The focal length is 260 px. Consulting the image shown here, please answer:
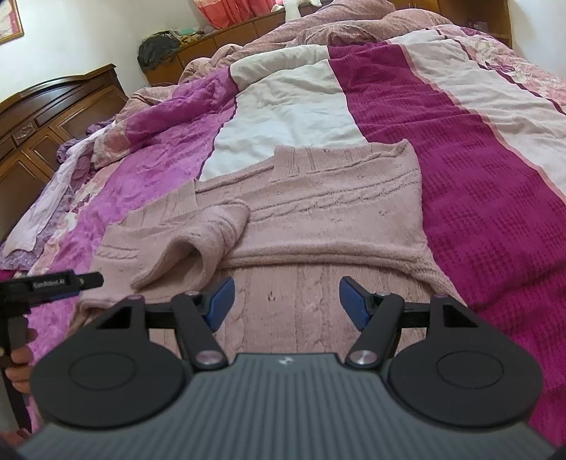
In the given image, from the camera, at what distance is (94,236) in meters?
0.407

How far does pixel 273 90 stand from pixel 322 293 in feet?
1.790

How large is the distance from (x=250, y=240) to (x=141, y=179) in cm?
41.1

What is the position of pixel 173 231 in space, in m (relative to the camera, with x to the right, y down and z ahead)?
(-0.145, 0.018, 0.312)

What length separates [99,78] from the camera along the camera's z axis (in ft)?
4.641

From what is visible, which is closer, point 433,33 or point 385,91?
point 385,91

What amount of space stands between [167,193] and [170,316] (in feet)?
1.202

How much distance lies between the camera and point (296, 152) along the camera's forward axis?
356mm

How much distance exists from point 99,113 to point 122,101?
0.291 meters

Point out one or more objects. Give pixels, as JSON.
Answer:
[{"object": "wooden headboard", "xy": [42, 117]}]

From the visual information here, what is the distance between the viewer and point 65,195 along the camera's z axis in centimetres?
66.8

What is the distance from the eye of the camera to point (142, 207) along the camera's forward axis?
40.4 cm

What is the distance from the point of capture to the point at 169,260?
234 mm

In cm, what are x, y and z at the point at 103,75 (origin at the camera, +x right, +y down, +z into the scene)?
(-143.4, -111.0, 145.3)

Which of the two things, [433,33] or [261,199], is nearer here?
[261,199]

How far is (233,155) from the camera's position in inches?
17.83

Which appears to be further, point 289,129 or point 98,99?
point 98,99

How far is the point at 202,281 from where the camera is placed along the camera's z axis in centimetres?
22.2
